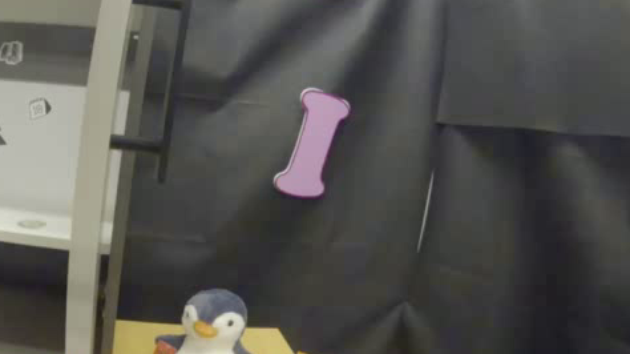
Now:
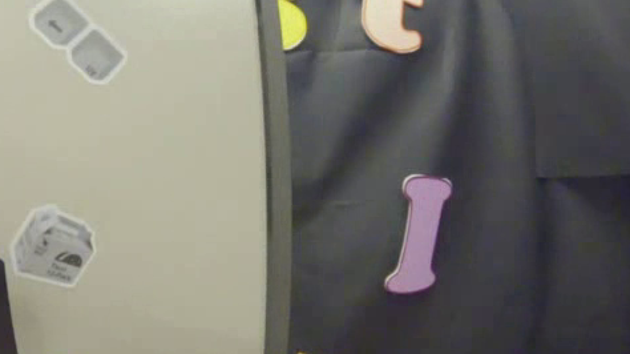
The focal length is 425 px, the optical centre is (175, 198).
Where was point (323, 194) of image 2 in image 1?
[229, 92]
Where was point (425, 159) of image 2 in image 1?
[330, 80]
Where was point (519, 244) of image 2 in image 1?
[412, 175]
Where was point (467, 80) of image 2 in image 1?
[385, 25]
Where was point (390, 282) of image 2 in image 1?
[278, 181]
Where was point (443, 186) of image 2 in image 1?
[340, 106]
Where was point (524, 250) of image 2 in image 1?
[417, 183]
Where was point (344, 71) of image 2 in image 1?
out of view
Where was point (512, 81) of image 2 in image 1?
[430, 34]
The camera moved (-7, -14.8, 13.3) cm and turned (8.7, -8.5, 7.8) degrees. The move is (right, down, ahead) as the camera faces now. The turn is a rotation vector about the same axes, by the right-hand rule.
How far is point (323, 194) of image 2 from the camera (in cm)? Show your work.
In image 1: (229, 92)
Lens distortion: too large to triangulate
Depth by eye ≈ 86.9 cm
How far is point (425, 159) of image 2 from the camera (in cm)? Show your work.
In image 1: (330, 80)
Lens distortion: too large to triangulate
Depth by eye ≈ 84.6 cm
